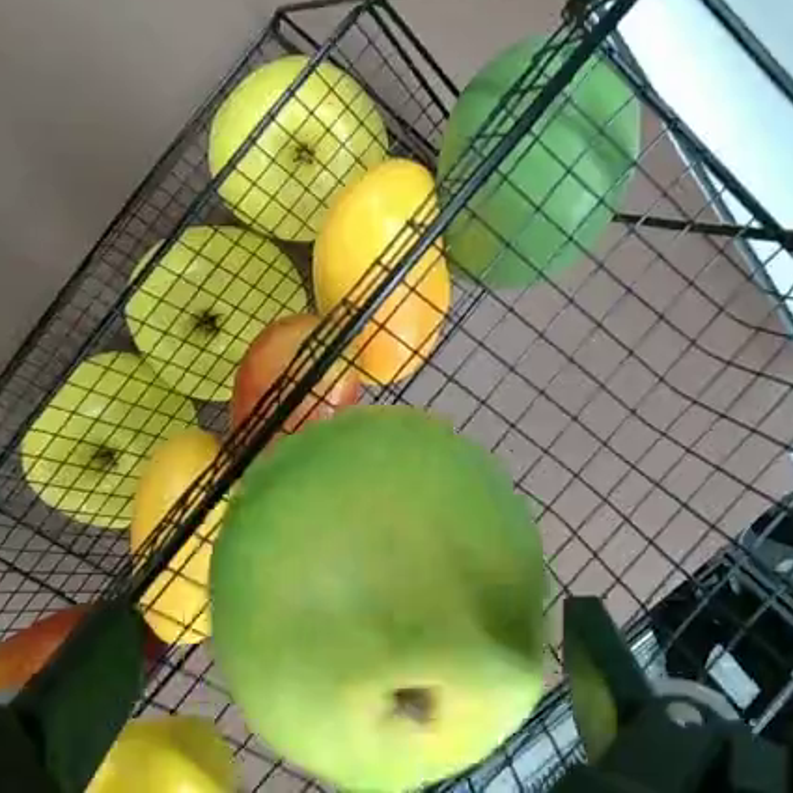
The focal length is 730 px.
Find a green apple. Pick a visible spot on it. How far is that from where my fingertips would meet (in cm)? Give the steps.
Where the fingertips would meet: pixel (356, 601), depth ≈ 15.6 cm
Green apple: pixel (321, 140), depth ≈ 41.0 cm
Forward = object depth - fingertip depth = 41.0 - 15.6 = 25.4 cm
Right of the fingertips ≈ -3.4 cm
Down from the fingertips ≈ -17.2 cm
Straight-line distance = √(forward² + right² + down²) = √(25.4² + (-3.4)² + (-17.2)²) = 30.9 cm
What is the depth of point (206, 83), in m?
0.49
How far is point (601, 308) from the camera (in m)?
0.58
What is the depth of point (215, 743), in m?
0.24
